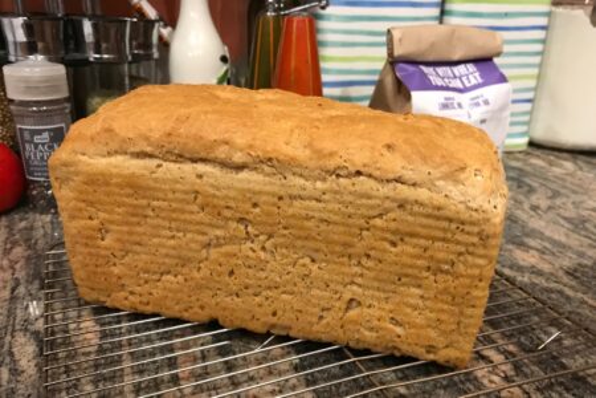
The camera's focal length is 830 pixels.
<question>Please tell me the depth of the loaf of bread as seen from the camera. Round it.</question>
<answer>Around 16 inches.</answer>
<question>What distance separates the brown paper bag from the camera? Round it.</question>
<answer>Estimated at 22 inches.</answer>
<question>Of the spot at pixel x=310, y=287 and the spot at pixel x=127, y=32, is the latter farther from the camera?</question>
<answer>yes</answer>
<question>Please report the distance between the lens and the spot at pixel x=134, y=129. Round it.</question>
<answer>The depth is 16 inches.</answer>
